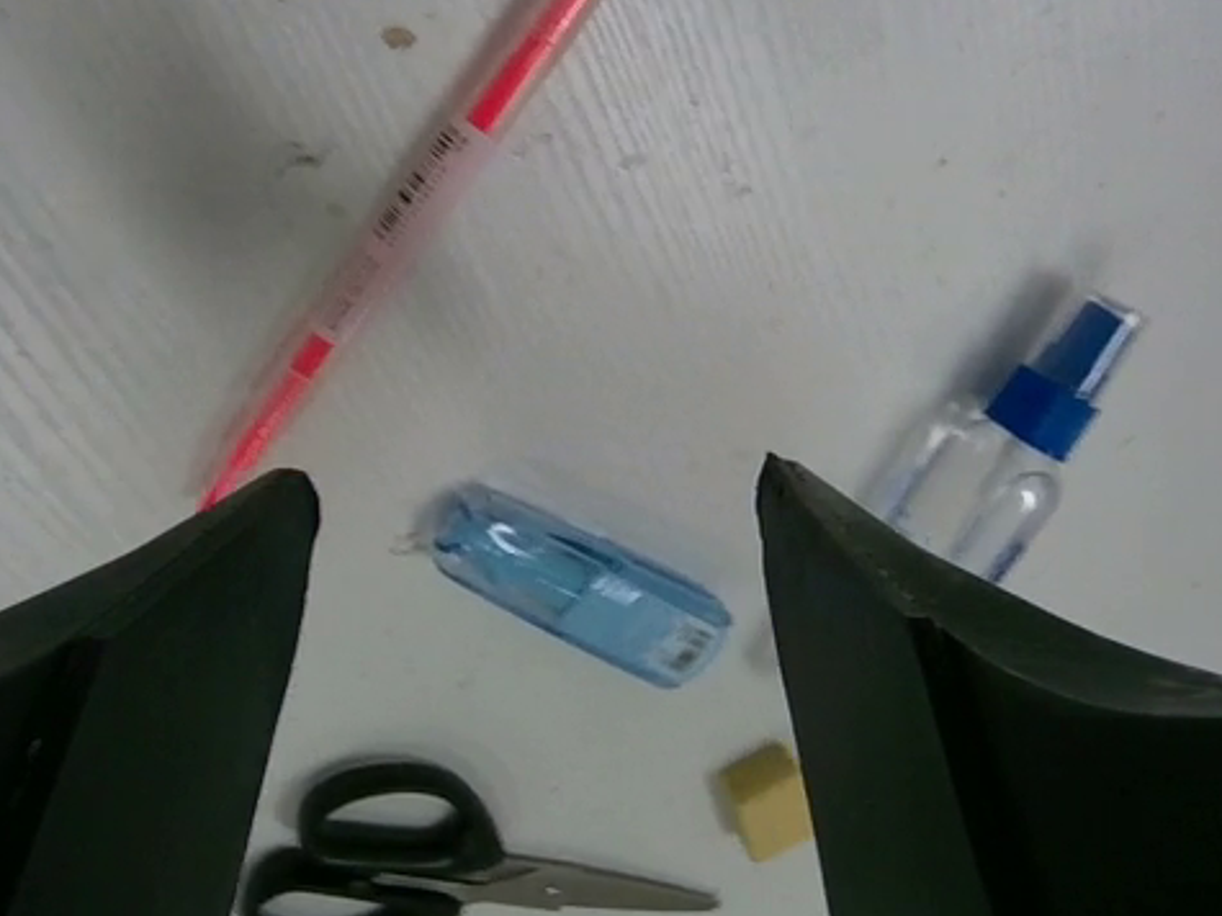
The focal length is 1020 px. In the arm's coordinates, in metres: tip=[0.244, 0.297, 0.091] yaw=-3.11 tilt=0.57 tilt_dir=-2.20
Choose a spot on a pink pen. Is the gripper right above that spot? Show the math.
Pink pen: at (454, 155)
Where the gripper would land: (429, 327)
Offset right in the picture ≈ 0.006 m
Offset up in the picture ≈ 0.035 m
Picture right, in the arm's axes = (cos(yaw), sin(yaw)) = (cos(-3.11), sin(-3.11)) = (-1.000, -0.032)
Picture up, in the arm's axes = (-sin(yaw), cos(yaw)) = (0.032, -1.000)
Move = offset right × picture right + offset up × picture up = 0.006 × (-1.000, -0.032) + 0.035 × (0.032, -1.000) = (-0.005, -0.035) m
Goal = tip + move = (0.244, 0.297) + (-0.005, -0.035) = (0.239, 0.262) m
Length of the move = √((-0.005)² + (-0.035)²) = 0.035 m
Lined up (within 0.02 m)? 0.035 ≥ 0.02, so no
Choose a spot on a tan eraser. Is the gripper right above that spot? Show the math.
Tan eraser: at (762, 786)
Where the gripper would land: (429, 327)
Offset right in the picture ≈ 0.086 m
Offset up in the picture ≈ -0.159 m
Picture right, in the arm's axes = (cos(yaw), sin(yaw)) = (cos(-3.11), sin(-3.11)) = (-1.000, -0.032)
Picture up, in the arm's axes = (-sin(yaw), cos(yaw)) = (0.032, -1.000)
Move = offset right × picture right + offset up × picture up = 0.086 × (-1.000, -0.032) + (-0.159) × (0.032, -1.000) = (-0.091, 0.156) m
Goal = tip + move = (0.244, 0.297) + (-0.091, 0.156) = (0.153, 0.453) m
Length of the move = √((-0.091)² + 0.156²) = 0.181 m
Lined up (within 0.02 m)? 0.181 ≥ 0.02, so no
